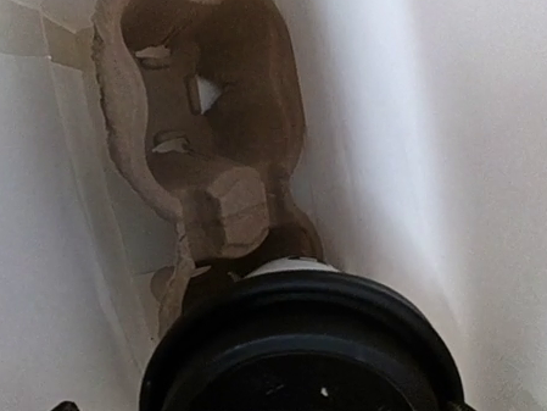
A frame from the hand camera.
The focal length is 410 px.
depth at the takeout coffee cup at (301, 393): 8.8 cm
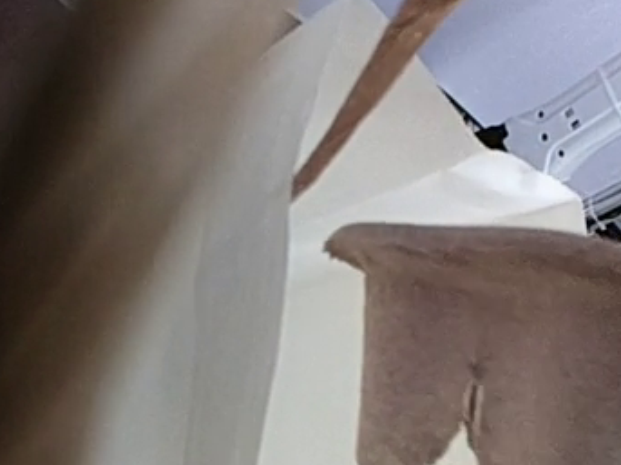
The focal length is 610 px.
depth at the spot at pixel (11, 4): 44.7 cm
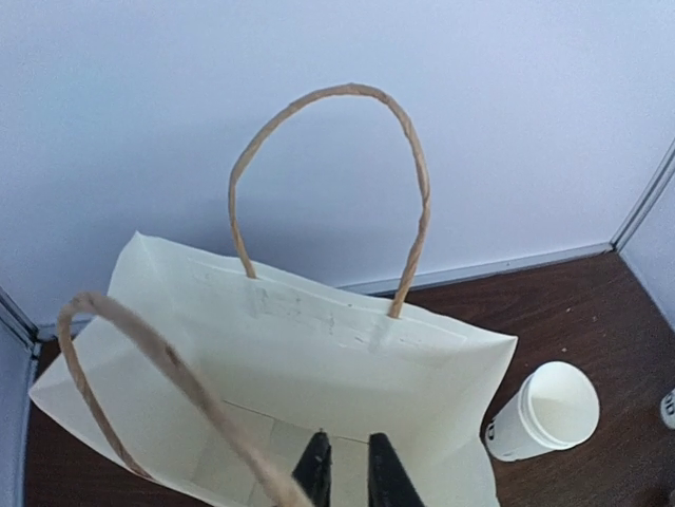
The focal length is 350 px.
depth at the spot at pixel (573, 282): 56.6 cm
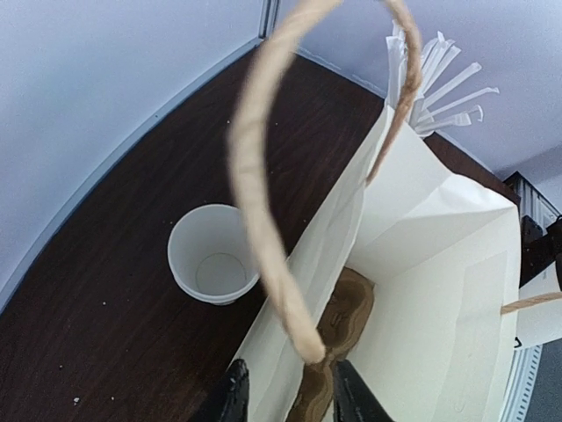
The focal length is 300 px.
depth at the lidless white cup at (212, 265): 35.5 cm
